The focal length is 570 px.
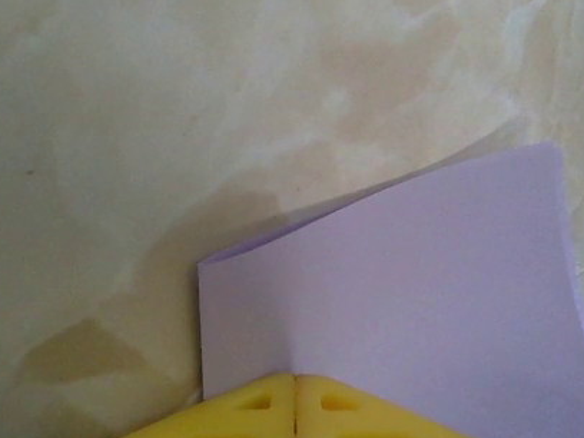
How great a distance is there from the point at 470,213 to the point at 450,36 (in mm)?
37

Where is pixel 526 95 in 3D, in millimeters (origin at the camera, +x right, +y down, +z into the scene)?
(56, -30, 134)

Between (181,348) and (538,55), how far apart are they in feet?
0.360

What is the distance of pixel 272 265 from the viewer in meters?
0.083

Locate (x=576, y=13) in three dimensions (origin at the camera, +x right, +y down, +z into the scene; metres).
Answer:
(0.074, -0.054, 0.144)

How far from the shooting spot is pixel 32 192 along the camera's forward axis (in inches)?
2.28

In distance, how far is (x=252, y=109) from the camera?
7.6 centimetres

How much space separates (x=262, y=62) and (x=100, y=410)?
0.049 metres

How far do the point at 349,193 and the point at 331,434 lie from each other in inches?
1.54

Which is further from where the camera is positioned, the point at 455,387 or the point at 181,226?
the point at 455,387

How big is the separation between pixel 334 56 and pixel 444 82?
3.2 cm

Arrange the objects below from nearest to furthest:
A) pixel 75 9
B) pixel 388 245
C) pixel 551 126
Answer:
1. pixel 75 9
2. pixel 388 245
3. pixel 551 126

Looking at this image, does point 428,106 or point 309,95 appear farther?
point 428,106

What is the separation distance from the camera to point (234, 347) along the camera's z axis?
0.267ft

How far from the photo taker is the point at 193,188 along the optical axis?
0.237ft

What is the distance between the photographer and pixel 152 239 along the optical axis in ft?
0.228

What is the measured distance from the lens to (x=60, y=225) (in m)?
0.061

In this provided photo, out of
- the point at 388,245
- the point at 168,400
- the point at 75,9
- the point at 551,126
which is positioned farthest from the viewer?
the point at 551,126

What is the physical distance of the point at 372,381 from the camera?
0.104m

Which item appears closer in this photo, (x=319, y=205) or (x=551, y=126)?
(x=319, y=205)

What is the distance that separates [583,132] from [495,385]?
0.278 ft

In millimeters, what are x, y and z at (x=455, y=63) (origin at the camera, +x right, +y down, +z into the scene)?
(32, -30, 109)

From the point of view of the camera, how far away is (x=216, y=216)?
0.249ft
